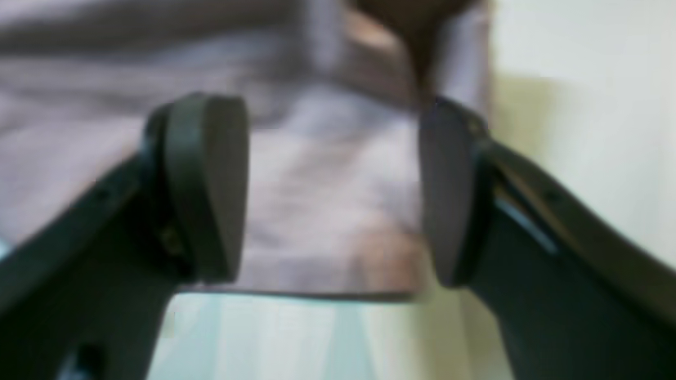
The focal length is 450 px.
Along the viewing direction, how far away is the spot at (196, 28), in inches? approximately 6.4 inches
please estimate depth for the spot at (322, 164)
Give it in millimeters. approximately 154 millimeters
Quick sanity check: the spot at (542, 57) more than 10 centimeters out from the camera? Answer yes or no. yes
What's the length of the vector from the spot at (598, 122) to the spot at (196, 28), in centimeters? approximately 16.3 centimeters
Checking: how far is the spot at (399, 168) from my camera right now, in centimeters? approximately 15.1 centimeters
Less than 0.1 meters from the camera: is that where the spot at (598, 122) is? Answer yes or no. no
